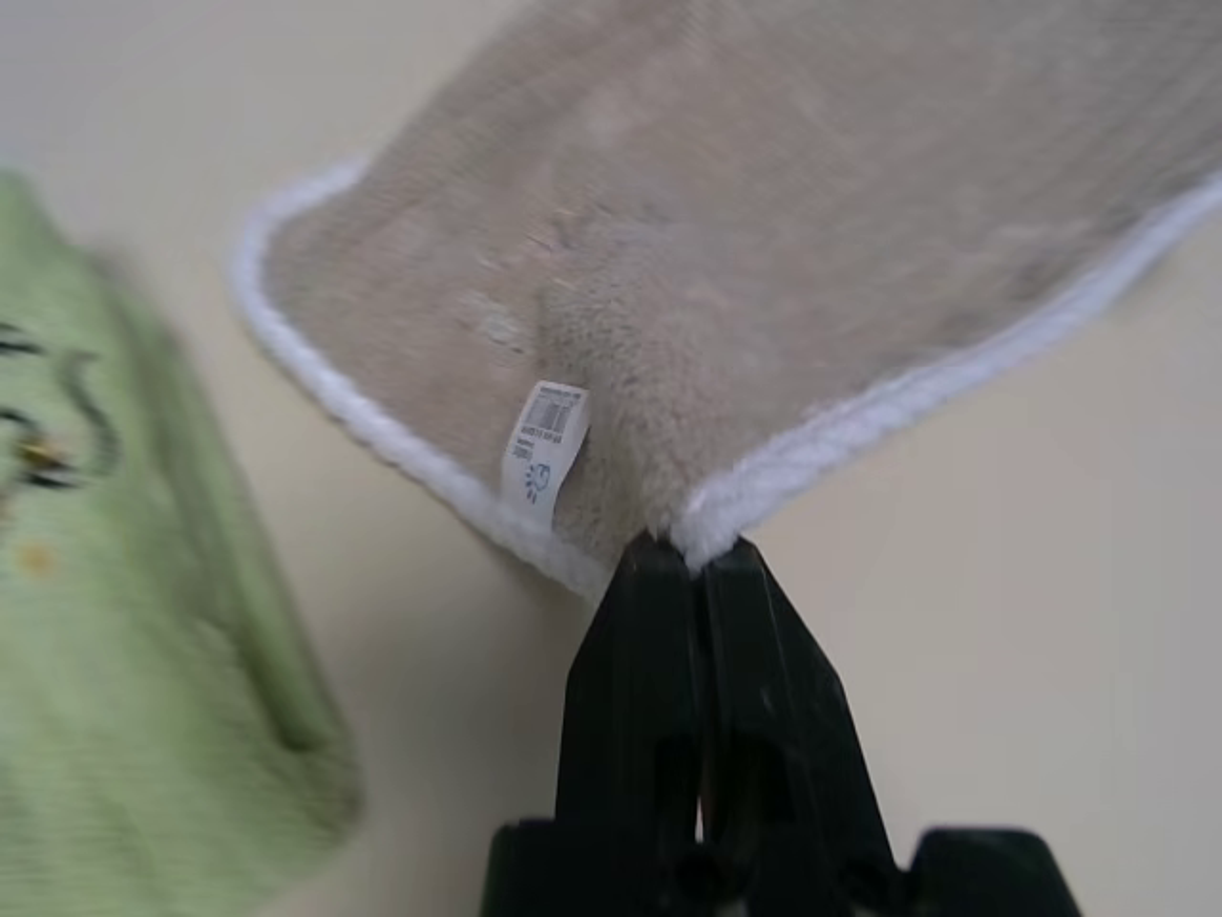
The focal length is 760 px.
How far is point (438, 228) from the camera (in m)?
0.202
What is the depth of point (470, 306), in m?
0.188
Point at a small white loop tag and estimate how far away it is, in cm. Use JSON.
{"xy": [554, 421], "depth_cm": 15.8}
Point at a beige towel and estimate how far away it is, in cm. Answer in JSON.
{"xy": [770, 224], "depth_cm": 19.4}
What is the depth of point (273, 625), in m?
0.185
